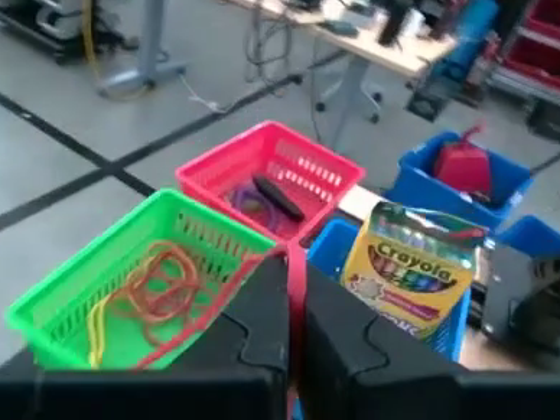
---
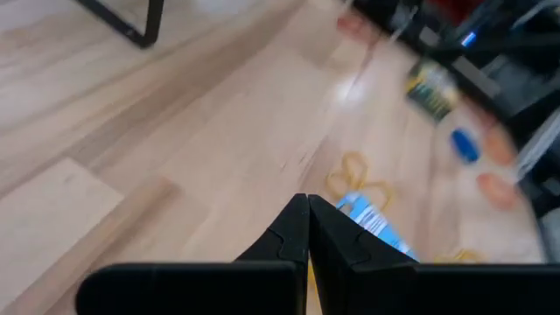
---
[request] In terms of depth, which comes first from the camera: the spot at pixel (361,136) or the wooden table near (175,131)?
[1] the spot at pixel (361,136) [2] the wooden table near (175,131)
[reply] [2]
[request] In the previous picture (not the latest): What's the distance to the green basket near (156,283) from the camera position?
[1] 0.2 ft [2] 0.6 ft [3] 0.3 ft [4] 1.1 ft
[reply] [4]
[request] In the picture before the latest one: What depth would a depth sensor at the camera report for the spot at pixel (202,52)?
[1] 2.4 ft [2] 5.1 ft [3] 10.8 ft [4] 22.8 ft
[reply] [3]
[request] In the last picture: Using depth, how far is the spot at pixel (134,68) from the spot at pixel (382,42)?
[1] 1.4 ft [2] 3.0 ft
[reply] [1]
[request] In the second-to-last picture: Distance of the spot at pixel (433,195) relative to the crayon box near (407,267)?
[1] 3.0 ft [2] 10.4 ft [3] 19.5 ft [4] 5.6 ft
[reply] [4]
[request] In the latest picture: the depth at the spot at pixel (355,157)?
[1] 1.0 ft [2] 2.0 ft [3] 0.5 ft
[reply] [1]
